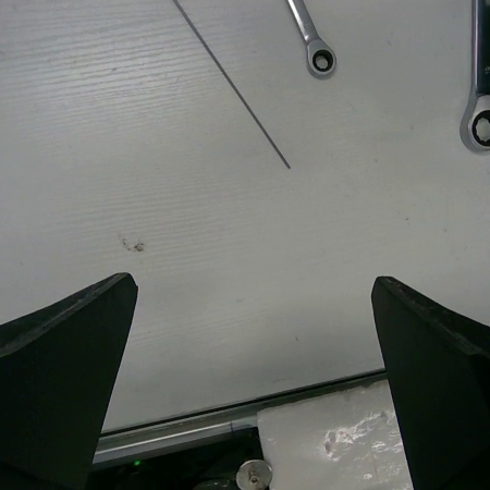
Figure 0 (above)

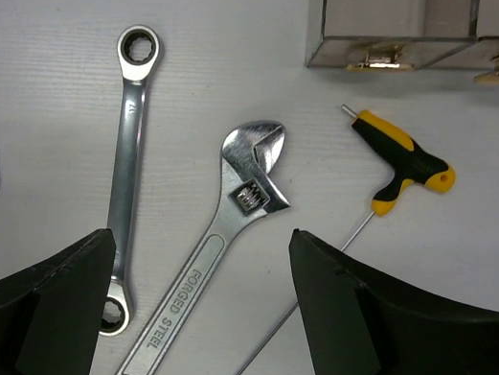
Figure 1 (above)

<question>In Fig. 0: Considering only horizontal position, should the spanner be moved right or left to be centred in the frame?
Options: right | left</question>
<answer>left</answer>
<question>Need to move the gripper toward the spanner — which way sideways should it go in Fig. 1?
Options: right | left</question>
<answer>left</answer>
